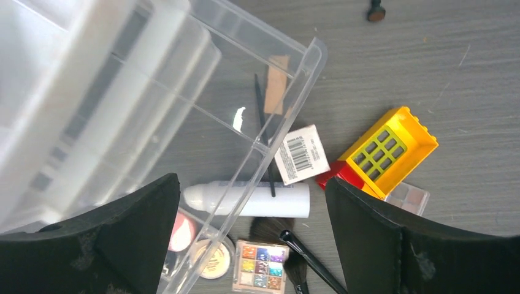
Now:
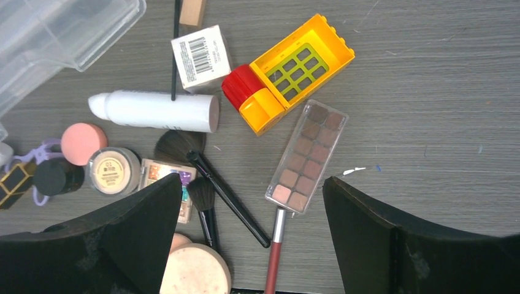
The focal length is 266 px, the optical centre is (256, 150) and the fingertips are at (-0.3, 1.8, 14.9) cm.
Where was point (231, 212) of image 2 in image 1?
[321, 281]
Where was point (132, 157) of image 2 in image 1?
[228, 243]
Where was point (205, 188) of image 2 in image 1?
[301, 266]
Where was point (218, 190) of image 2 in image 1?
[309, 262]
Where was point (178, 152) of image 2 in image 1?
[272, 234]
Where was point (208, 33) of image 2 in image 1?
[305, 132]
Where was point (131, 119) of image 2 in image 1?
[229, 211]
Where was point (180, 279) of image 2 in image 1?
out of view
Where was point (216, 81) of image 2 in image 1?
[313, 174]
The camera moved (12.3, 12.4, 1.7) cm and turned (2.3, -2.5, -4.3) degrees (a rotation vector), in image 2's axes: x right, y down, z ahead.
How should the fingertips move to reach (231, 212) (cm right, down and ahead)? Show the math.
In image 1: (321, 281)
Lens distortion: small
With the camera's turn undone = (321, 281) rotated by (-2.3, 2.5, 4.3) degrees = (324, 301)
Disparity in x = 324 - 231 = 93 px
Pixels from centre = 324 - 256 = 68 px
Depth = (focal length * move right - pixels from centre * move ahead) / disparity = (266 * 12.3 - 68 * 1.7) / 93 = (3271.8 - 115.6) / 93 = 3156.2 / 93 = 33.9 cm
Right of the camera = (x - centre x) * depth / focal length = (231 - 256) * 33.9 / 266 = -3.2 cm
Down from the camera = (y - centre y) * depth / focal length = (212 - 150) * 33.9 / 266 = 7.9 cm
From the fingertips = (right, down, depth) - fingertips = (-3.2, 7.9, 33.9) - (-0.3, 1.8, 14.9) = (-2.9, 6.1, 19.0) cm
Between the fingers? no
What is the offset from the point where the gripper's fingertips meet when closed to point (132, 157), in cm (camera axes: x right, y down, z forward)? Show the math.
In image 1: (228, 243)
Lens distortion: small
With the camera's turn undone = (228, 243) rotated by (-2.3, 2.5, 4.3) degrees = (232, 253)
Disparity in x = 232 - 132 = 100 px
Pixels from centre = 232 - 256 = -24 px
Depth = (focal length * move right - pixels from centre * move ahead) / disparity = (266 * 12.3 - (-24) * 1.7) / 100 = (3271.8 - (-40.8)) / 100 = 3312.6 / 100 = 33.1 cm
Right of the camera: about -15.6 cm
Down from the camera: about 0.9 cm
From the fingertips = (right, down, depth) - fingertips = (-15.6, 0.9, 33.1) - (-0.3, 1.8, 14.9) = (-15.3, -0.9, 18.2) cm
Between the fingers? no
